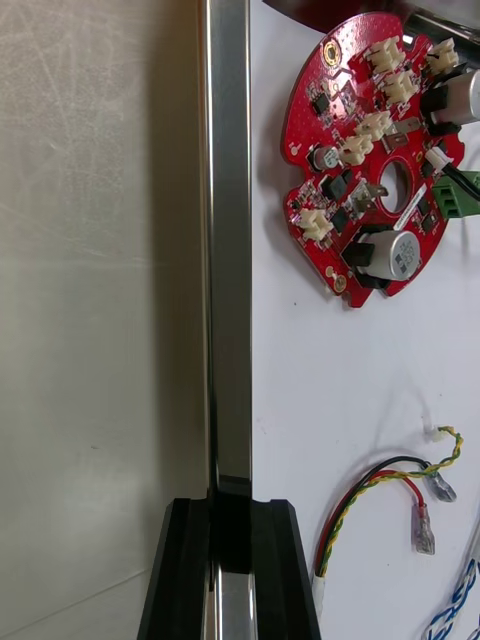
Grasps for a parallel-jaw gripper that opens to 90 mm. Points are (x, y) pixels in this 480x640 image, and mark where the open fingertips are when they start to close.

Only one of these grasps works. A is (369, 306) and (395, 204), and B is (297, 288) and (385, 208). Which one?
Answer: A

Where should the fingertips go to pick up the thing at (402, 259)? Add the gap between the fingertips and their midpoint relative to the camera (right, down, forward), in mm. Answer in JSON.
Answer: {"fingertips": [[372, 317], [389, 191]], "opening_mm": 45, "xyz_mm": [53, -23, 141]}

